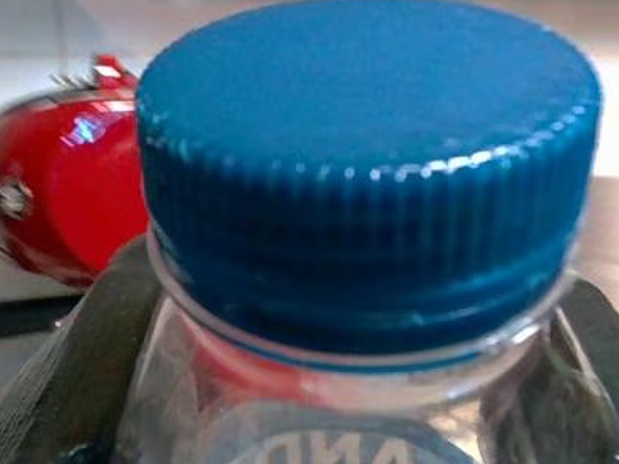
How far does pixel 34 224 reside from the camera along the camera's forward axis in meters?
0.329

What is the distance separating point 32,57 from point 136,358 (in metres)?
0.510

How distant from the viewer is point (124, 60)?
543 millimetres

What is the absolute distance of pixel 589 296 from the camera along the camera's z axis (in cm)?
7.8

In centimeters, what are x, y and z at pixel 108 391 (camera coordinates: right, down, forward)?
(-2.0, 1.6, 6.3)

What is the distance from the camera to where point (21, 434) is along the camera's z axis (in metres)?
0.060

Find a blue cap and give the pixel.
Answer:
(366, 165)

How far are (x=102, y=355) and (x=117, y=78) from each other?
0.374 m

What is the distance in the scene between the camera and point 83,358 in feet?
0.215

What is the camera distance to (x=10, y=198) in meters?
0.334

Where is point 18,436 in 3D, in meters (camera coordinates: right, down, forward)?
(-0.027, 0.019, 0.060)

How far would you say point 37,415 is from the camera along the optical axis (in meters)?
0.062

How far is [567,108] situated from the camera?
2.45 inches

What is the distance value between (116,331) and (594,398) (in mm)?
49
